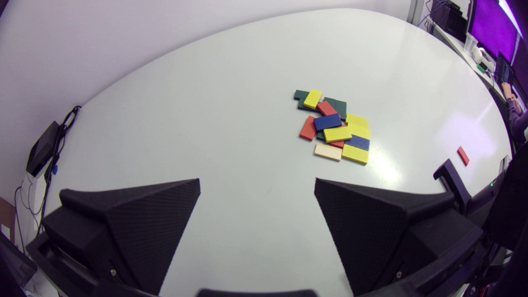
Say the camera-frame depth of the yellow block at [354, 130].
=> Its depth is about 26.7 cm.
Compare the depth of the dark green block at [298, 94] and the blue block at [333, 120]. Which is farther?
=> The farther one is the dark green block.
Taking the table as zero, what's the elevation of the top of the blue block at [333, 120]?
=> It reaches 1.8 cm.
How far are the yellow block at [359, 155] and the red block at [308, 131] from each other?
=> 8.7 cm or so.
